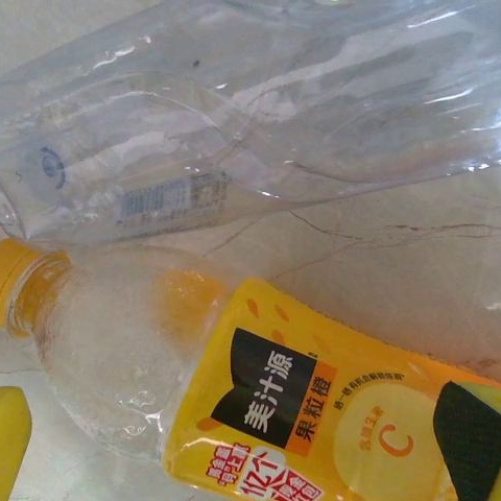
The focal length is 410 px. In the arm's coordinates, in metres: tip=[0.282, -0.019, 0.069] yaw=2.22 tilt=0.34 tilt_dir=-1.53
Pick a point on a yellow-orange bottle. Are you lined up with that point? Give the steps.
Yellow-orange bottle: at (313, 407)
Where the gripper would land: (235, 399)
Offset right in the picture ≈ 0.018 m
Offset up in the picture ≈ -0.003 m
Picture right, in the arm's axes = (cos(yaw), sin(yaw)) = (cos(2.22), sin(2.22)) = (-0.605, 0.797)
Picture up, in the arm's axes = (-sin(yaw), cos(yaw)) = (-0.797, -0.605)
Move = offset right * picture right + offset up * picture up = 0.018 * (-0.605, 0.797) + (-0.003) * (-0.797, -0.605) = (-0.008, 0.016) m
New position = tip + move = (0.282, -0.019) + (-0.008, 0.016) = (0.274, -0.003) m
Length of the move = sqrt((-0.008)^2 + 0.016^2) = 0.018 m
Lined up (within 0.02 m)? 0.018 < 0.02, so yes
